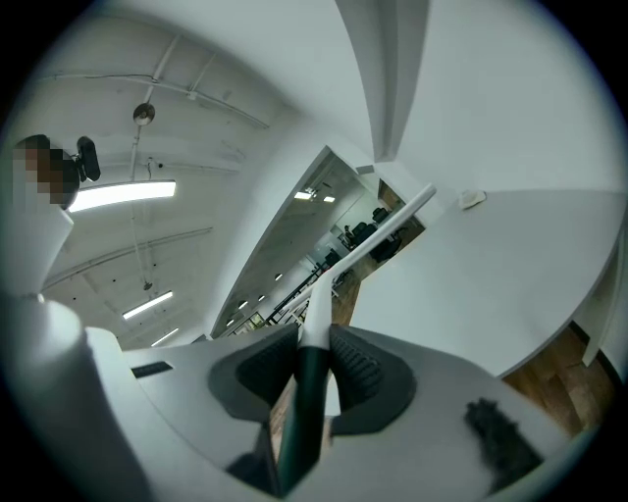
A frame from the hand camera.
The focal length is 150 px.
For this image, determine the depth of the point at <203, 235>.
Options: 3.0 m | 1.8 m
3.0 m
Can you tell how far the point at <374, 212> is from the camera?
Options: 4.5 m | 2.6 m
4.5 m
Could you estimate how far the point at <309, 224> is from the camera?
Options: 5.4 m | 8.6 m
5.4 m
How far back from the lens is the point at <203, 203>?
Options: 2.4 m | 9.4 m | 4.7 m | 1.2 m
2.4 m
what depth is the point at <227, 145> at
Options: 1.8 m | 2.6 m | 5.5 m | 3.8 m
1.8 m
